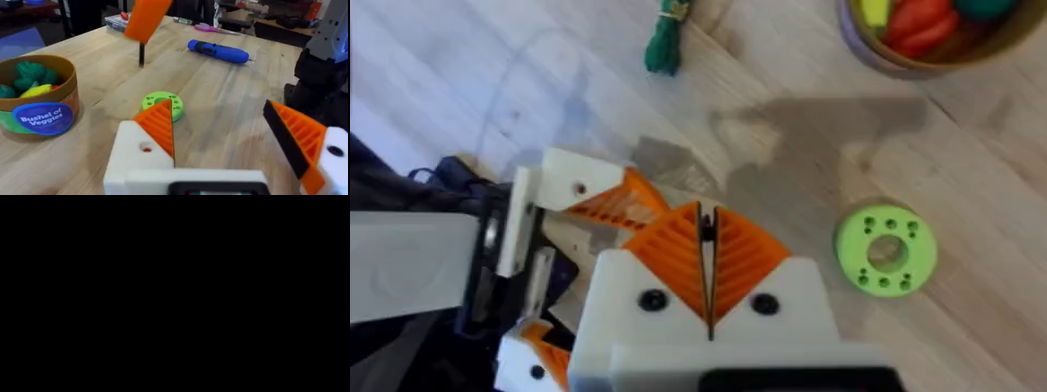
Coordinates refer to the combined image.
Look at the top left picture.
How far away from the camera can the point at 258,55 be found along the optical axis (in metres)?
0.74

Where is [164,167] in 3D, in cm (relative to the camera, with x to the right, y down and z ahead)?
(-0.4, 3.3, 9.5)

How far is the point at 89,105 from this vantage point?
1.365 ft

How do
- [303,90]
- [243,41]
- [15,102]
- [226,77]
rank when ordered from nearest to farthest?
[15,102], [303,90], [226,77], [243,41]

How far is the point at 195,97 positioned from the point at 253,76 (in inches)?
9.05

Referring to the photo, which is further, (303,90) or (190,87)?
(190,87)

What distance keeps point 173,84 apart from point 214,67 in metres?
0.18

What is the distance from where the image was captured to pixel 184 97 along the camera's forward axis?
0.48m

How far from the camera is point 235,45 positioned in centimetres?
79.4

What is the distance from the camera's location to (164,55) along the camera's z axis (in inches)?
25.43

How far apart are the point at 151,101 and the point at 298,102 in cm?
33.2

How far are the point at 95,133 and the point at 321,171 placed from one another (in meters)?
0.34

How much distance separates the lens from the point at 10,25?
1494 mm

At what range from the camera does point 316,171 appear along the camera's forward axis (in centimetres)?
10.2

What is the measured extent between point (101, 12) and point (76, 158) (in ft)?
8.49

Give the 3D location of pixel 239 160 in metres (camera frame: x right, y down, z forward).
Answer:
(0.117, 0.107, 0.344)

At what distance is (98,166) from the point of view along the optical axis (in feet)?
1.00

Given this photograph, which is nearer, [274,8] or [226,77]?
[226,77]

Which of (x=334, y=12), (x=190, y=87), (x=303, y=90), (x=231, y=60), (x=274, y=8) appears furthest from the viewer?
(x=274, y=8)

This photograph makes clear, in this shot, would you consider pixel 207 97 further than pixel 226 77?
No

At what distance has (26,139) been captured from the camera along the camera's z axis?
13.07 inches

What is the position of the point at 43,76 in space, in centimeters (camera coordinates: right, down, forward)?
(-22.5, -3.9, 34.4)

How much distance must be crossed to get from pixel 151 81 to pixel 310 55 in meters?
0.35
